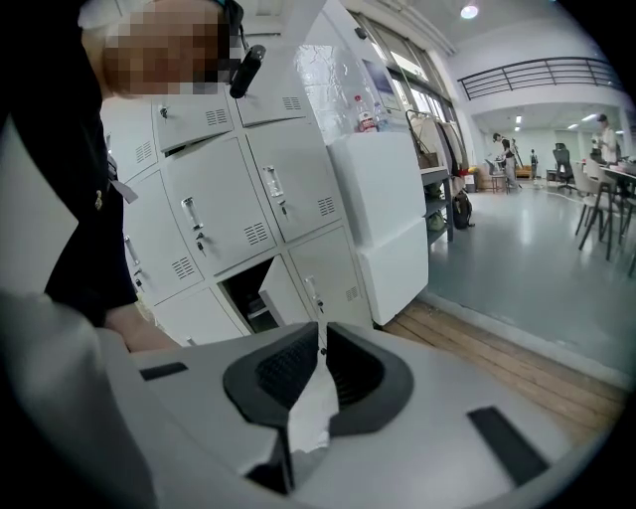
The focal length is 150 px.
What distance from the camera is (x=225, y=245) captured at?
0.462 m

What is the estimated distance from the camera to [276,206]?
50.7cm

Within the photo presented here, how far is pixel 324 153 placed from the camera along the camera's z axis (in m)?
0.539

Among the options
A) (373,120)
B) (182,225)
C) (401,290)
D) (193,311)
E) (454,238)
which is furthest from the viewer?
(454,238)

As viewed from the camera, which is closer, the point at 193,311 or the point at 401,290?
the point at 193,311

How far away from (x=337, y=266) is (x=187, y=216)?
612mm

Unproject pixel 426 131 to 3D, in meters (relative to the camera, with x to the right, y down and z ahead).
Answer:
(1.263, -1.432, 1.264)

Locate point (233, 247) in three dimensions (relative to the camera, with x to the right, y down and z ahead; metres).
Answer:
(-0.300, -0.019, 0.475)

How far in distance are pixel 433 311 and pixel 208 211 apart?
1340 mm

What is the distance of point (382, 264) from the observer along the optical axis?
697mm

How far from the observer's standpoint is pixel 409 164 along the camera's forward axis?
26.62 inches

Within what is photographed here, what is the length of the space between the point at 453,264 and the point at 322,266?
1.207m

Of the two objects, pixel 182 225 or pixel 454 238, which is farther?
pixel 454 238

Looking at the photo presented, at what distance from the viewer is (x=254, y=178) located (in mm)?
460

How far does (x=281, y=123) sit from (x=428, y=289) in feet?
4.233

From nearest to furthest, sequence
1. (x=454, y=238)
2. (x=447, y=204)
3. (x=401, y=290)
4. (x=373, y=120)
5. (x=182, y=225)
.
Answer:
(x=182, y=225)
(x=373, y=120)
(x=401, y=290)
(x=447, y=204)
(x=454, y=238)

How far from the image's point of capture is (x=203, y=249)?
0.415 meters

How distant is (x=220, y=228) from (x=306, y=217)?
0.310m

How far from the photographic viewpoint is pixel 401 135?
2.024ft

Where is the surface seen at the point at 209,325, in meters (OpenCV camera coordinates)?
(-0.439, 0.290, 0.480)

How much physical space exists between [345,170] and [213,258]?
0.606 m

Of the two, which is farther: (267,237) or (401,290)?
(401,290)

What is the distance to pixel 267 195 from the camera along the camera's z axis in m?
0.488
